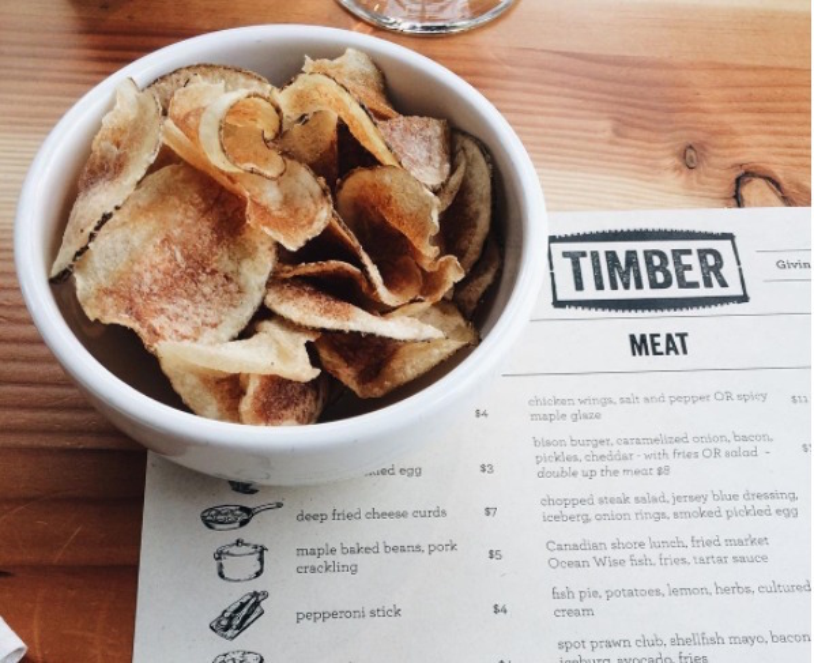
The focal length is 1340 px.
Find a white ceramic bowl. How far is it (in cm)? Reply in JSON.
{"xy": [289, 443], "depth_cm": 35.8}
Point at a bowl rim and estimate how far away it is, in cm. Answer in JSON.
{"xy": [275, 433], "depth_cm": 35.8}
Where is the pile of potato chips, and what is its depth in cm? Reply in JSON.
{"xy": [283, 237], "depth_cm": 37.9}
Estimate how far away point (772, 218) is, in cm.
50.5
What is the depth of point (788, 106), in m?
0.544
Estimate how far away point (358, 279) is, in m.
0.389
